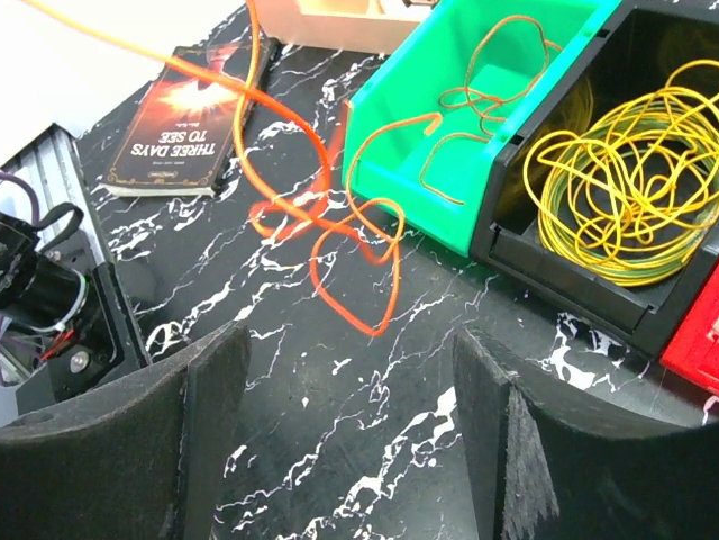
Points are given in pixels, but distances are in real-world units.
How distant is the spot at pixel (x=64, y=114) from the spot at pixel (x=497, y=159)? The distance is about 62.9cm.
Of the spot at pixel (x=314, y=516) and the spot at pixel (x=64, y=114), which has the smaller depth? The spot at pixel (x=314, y=516) is closer.
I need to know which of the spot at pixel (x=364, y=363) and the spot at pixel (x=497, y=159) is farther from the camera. The spot at pixel (x=364, y=363), it's more distant.
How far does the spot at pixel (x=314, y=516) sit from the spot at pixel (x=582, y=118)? Around 30.1cm.
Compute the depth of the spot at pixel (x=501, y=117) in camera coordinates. Around 37.6cm.
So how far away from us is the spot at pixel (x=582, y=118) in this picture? Roughly 30.5cm from the viewpoint.
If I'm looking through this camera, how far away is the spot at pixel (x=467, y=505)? Roughly 26.9cm.
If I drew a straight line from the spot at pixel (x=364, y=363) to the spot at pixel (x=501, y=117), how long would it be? roughly 21.6cm
